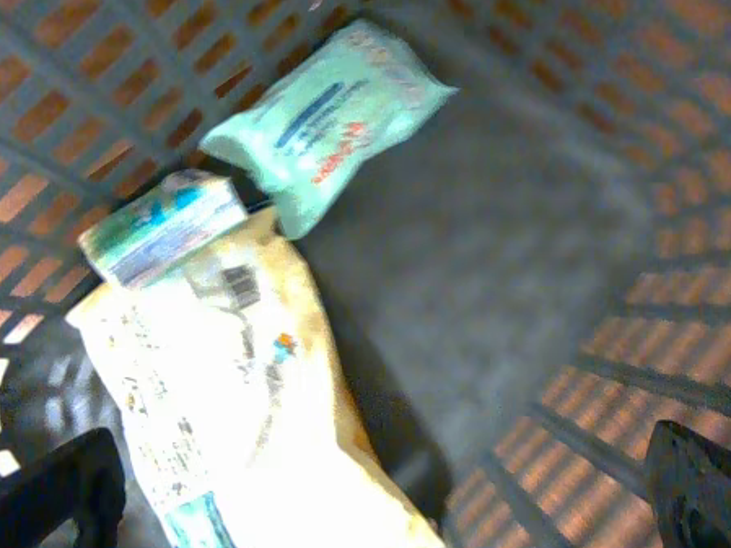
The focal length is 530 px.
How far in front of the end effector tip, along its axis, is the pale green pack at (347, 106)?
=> 217 millimetres
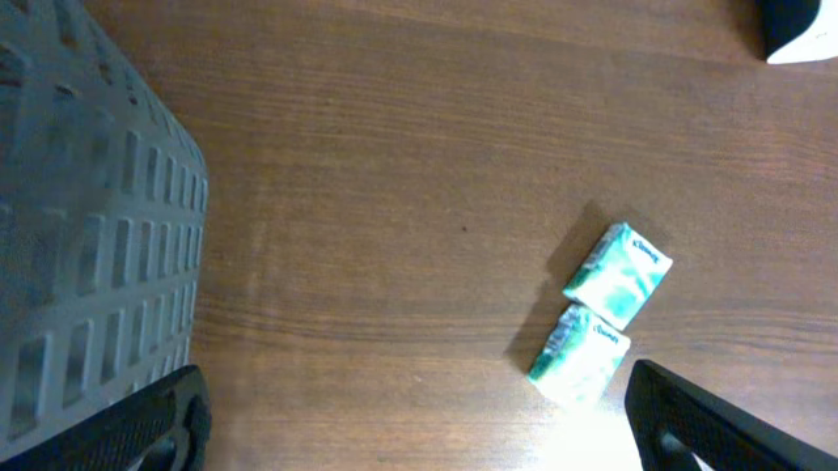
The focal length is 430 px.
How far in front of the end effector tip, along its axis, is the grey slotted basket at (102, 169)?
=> 71 millimetres
